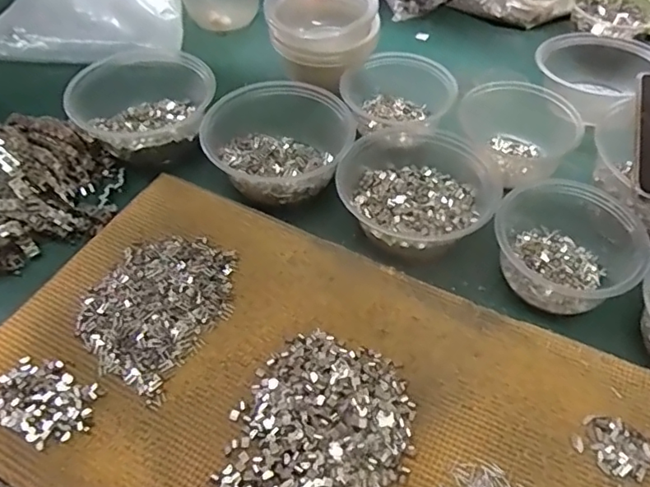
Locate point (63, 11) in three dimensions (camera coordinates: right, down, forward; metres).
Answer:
(-0.325, -0.289, 0.701)

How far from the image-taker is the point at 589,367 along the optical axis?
1.351ft

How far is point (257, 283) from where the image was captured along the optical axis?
1.529 ft

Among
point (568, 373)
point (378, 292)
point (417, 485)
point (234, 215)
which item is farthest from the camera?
point (234, 215)

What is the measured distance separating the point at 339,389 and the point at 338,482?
5.9 centimetres

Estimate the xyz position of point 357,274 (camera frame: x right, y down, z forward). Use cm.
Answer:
(2.7, 2.5, 46.9)

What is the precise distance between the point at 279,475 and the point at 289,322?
0.11 metres

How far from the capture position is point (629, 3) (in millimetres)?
669

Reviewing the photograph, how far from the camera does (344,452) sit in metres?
0.37

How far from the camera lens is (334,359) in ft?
1.35

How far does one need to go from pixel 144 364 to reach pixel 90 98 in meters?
0.32

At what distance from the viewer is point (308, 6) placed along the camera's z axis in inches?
23.70

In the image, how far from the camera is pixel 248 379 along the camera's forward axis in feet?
1.34

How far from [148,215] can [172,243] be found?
0.05 m

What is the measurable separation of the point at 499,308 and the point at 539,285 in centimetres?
3.7

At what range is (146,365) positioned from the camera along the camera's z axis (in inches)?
16.29

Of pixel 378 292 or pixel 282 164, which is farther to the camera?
pixel 282 164

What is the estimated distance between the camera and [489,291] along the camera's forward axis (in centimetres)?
46.6

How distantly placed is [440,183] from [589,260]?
0.14 meters

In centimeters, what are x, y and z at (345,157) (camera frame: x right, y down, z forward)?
(1.8, -7.5, 48.4)

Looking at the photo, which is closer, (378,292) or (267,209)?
(378,292)

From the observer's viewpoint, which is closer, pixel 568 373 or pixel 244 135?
pixel 568 373

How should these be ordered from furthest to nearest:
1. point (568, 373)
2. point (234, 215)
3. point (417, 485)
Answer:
point (234, 215), point (568, 373), point (417, 485)
